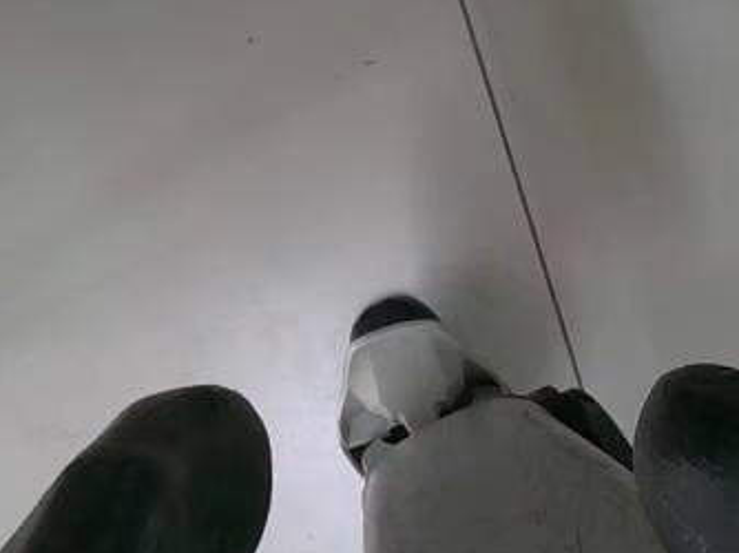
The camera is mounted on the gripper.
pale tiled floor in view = yes
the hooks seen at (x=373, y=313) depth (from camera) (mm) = not in this picture
